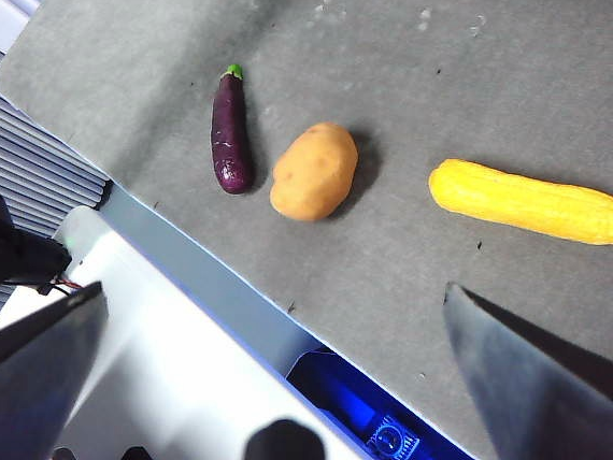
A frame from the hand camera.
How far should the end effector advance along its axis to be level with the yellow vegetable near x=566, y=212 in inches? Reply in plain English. Looking down the gripper's axis, the fingertips are behind the yellow vegetable near x=566, y=212 by 6.8 inches.
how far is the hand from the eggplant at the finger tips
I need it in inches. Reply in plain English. The eggplant lies roughly 13.7 inches from the fingertips.
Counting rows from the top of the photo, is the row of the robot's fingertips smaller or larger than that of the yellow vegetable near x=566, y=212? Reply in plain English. The row number is larger for the robot's fingertips.
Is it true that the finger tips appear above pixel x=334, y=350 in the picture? Yes.
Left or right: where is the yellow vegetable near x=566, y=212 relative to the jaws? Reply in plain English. To grasp the yellow vegetable near x=566, y=212, the jaws have to slide right.
